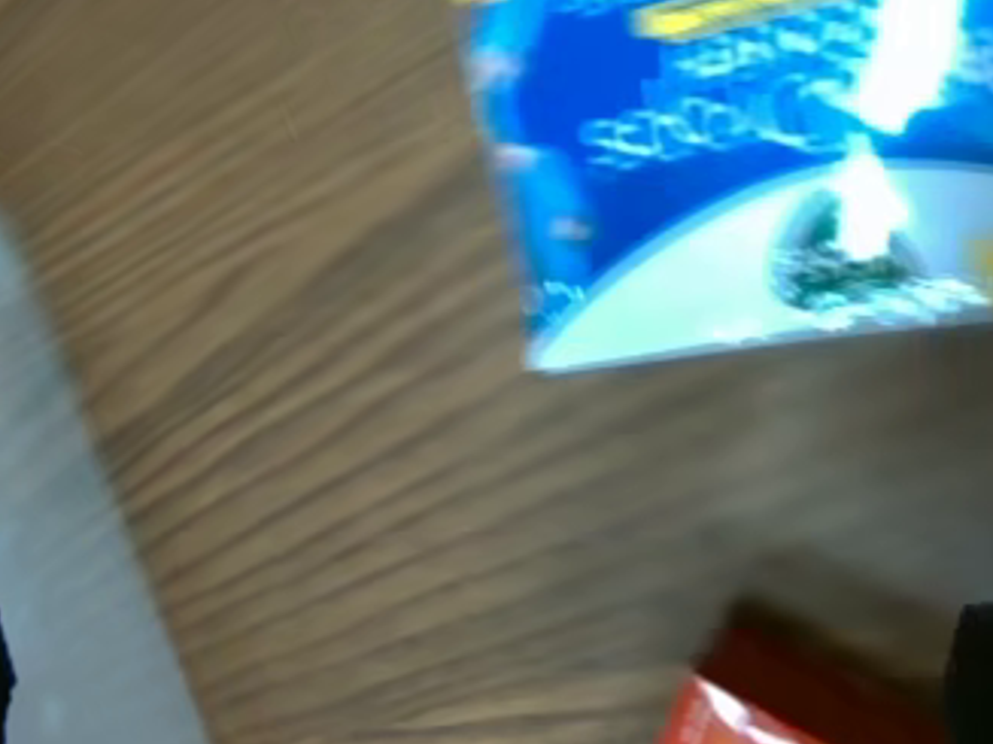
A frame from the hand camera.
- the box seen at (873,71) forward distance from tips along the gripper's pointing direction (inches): 3
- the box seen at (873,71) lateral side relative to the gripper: right
